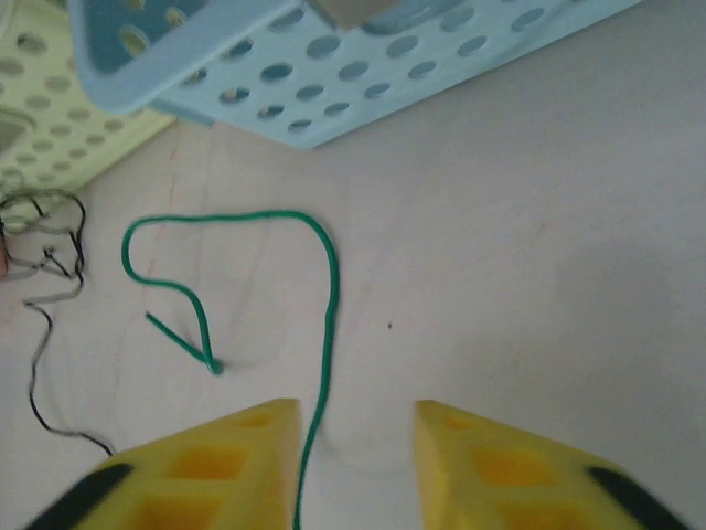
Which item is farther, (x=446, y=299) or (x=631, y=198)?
(x=446, y=299)

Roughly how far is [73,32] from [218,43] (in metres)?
0.050

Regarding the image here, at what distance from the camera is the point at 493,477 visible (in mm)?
74

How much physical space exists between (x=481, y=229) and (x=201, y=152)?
0.134 metres

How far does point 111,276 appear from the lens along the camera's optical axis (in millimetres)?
230

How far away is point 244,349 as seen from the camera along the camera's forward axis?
183 mm

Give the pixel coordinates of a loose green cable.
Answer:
(334, 287)

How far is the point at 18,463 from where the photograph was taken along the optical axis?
0.892 feet

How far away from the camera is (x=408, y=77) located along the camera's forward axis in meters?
0.126

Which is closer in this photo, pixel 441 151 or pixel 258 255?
pixel 441 151

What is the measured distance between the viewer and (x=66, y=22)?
135mm

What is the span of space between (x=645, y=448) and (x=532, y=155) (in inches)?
3.40

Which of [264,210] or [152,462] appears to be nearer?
[152,462]

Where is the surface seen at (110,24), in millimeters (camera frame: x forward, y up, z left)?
(110, 61, 61)

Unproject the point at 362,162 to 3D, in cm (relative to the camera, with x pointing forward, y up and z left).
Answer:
(15.8, 3.7, -0.4)

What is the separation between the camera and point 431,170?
0.145 metres

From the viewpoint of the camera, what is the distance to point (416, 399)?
145 millimetres

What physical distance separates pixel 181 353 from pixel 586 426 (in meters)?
0.166
